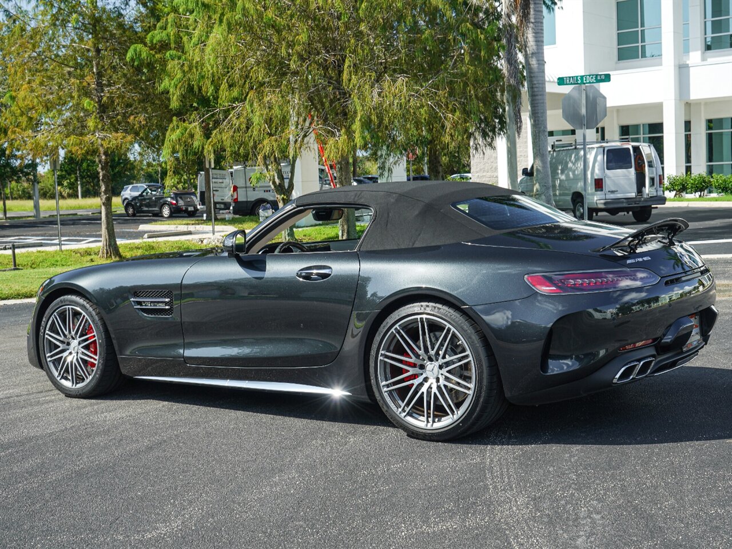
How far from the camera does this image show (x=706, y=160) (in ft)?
124

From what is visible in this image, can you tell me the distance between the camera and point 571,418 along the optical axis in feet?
16.0

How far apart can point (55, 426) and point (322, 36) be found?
11628 millimetres

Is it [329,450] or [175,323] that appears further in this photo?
[175,323]

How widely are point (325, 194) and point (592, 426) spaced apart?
2.09 meters

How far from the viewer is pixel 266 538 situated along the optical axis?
11.3 feet

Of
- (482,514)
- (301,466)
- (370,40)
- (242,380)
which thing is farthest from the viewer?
(370,40)

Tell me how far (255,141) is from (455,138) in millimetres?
4008

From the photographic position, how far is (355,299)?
15.8ft

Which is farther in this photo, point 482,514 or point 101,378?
point 101,378

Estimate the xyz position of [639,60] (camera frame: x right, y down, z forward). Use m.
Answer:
(12.64, -9.90, 39.31)

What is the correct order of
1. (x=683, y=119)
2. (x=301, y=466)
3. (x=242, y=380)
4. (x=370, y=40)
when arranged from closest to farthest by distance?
1. (x=301, y=466)
2. (x=242, y=380)
3. (x=370, y=40)
4. (x=683, y=119)

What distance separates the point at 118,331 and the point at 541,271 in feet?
9.69

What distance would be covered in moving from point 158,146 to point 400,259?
15.4 meters

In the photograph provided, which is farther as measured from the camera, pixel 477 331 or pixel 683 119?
pixel 683 119

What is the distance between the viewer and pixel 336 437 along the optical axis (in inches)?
189

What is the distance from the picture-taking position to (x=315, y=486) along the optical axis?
4.02 meters

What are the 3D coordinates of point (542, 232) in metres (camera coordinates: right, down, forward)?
(1.01, -0.24, 4.84)

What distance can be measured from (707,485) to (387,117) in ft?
38.9

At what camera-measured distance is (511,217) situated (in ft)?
16.7

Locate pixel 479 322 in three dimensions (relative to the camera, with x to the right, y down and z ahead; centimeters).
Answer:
(59, 25, 439)

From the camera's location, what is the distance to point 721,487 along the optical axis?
146 inches

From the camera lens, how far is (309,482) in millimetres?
4078
